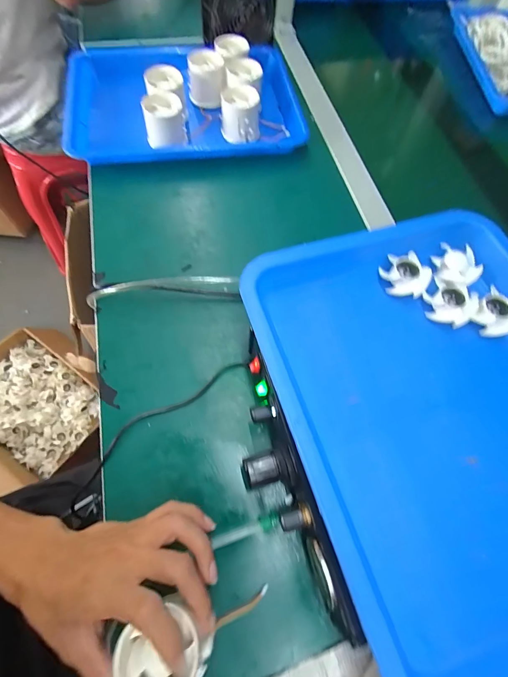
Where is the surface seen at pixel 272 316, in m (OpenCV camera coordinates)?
(0.016, -0.020, 0.298)

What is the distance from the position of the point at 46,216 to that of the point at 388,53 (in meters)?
1.075

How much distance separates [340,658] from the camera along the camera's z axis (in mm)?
253

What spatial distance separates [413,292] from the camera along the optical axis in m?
0.311

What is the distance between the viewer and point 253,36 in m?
0.578

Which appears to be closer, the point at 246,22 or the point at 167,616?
the point at 167,616

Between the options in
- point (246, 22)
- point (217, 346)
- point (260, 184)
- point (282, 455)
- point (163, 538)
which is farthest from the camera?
point (246, 22)

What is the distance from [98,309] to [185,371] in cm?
12.2

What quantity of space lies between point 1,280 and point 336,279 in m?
1.446

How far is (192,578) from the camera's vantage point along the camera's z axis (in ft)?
0.762

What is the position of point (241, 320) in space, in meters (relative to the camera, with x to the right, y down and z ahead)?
(-0.014, -0.020, 0.376)

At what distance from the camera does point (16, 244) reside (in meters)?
1.245

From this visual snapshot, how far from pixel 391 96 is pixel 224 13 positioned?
956 mm

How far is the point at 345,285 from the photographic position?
12.30 inches

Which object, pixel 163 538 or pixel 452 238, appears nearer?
pixel 163 538

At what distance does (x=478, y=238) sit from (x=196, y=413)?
0.324 m

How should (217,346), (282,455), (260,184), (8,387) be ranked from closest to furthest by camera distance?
(282,455) → (217,346) → (260,184) → (8,387)

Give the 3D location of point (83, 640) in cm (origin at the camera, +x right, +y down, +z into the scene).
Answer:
(-11.1, 19.8, 21.9)

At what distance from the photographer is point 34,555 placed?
248 mm

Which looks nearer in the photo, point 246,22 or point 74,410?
point 246,22

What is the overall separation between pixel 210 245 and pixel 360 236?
0.647ft

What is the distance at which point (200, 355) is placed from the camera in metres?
0.357

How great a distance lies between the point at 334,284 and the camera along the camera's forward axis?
12.22 inches
